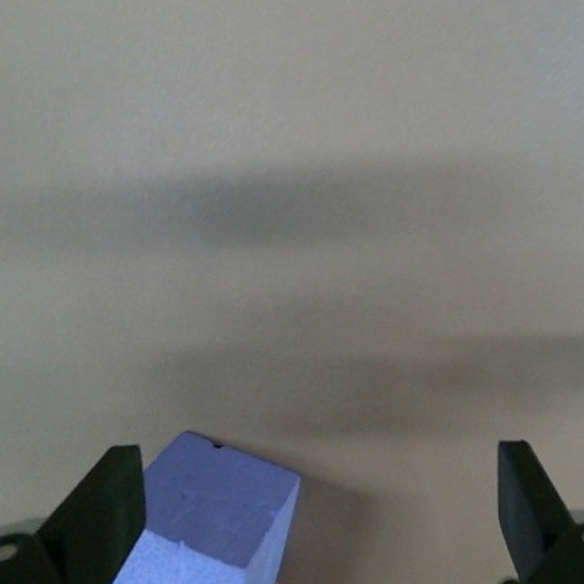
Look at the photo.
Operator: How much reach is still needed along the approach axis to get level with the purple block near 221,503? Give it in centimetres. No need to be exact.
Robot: Approximately 6 cm.
